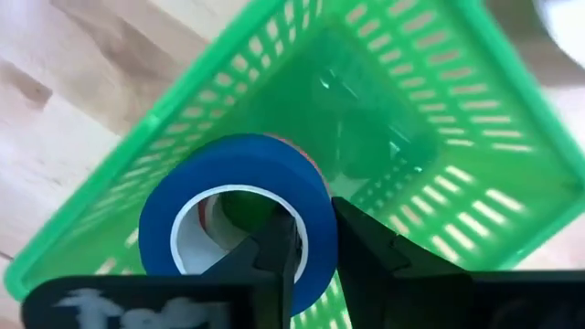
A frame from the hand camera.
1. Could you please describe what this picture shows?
A black gripper is positioned at a blue roll of tape in a green plastic basket, which sits on a light wood-patterned surface.
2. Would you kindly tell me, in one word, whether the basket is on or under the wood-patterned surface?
On
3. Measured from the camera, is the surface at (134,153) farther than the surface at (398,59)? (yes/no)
no
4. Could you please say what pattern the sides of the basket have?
The sides have rows of small elongated slots.
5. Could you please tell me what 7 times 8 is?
It is 56.
